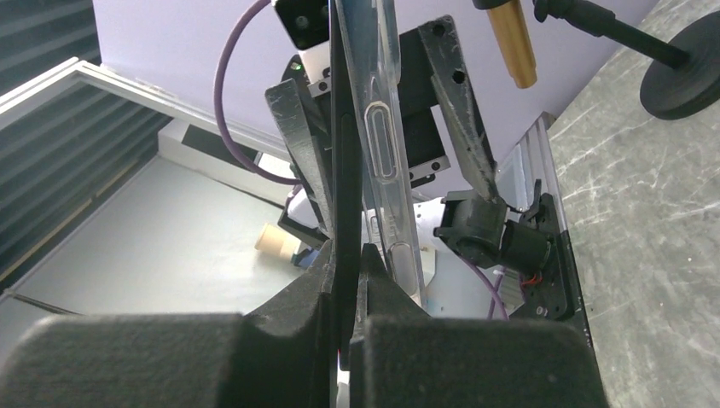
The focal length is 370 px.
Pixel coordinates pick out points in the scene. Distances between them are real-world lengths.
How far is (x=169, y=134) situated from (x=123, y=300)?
146.8cm

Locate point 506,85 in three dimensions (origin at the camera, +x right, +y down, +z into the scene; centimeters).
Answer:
(25.6, -20.6, 63.8)

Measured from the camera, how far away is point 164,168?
135.42 inches

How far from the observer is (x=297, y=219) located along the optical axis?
1.878ft

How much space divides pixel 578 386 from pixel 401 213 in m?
0.096

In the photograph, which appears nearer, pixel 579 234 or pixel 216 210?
pixel 579 234

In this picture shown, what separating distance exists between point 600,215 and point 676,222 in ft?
0.318

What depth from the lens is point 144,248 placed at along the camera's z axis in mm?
3027

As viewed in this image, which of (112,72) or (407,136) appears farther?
(112,72)

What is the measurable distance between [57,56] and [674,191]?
3.163 m

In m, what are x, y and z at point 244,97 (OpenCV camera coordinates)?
(-0.245, -0.225, 0.787)

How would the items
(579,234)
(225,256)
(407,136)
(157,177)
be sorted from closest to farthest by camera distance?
1. (407,136)
2. (579,234)
3. (225,256)
4. (157,177)

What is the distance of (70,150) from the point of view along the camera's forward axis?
2.777 m

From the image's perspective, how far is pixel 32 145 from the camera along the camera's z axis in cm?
251.4

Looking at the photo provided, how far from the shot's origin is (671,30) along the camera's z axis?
425 mm

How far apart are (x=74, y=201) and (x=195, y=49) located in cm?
300.5

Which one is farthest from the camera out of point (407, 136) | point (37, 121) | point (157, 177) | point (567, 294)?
point (157, 177)

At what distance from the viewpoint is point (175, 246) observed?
121.33 inches

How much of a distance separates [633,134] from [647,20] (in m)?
0.183

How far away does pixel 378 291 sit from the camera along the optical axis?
0.298 feet

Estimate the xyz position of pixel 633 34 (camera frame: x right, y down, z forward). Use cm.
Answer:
(27.0, -16.7, 35.6)

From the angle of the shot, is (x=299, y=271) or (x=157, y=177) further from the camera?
(x=157, y=177)

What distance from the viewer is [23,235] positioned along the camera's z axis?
2.716m
